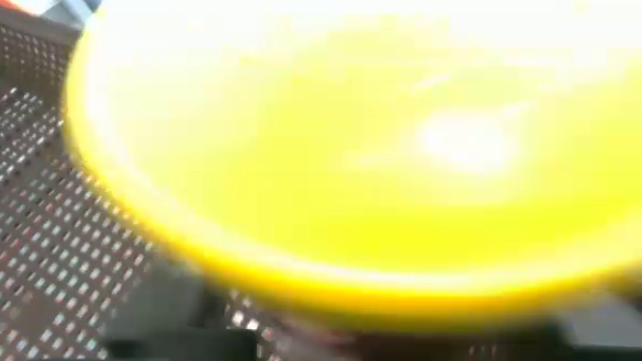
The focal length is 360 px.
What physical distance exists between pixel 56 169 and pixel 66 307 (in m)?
0.11

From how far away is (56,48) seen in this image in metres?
0.26

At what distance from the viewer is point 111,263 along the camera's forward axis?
0.797 feet

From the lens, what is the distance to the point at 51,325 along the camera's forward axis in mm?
223

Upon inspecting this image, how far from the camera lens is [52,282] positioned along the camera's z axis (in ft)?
0.78

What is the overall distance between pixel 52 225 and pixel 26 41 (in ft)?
0.46

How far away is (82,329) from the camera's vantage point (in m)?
0.22

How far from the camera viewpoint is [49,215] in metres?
0.26

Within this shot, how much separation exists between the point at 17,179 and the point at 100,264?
0.11 metres

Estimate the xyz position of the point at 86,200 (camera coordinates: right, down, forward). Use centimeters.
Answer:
(-17.2, 1.5, 26.9)

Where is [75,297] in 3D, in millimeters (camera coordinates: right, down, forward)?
(-154, 74, 230)

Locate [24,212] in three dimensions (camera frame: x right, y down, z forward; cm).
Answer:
(-21.5, 2.3, 26.6)

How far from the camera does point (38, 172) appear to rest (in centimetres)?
28.3

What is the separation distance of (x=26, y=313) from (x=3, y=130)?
0.559 feet

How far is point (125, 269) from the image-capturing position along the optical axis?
0.24 metres

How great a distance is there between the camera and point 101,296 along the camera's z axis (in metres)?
0.23

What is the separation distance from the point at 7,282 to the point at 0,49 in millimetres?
186
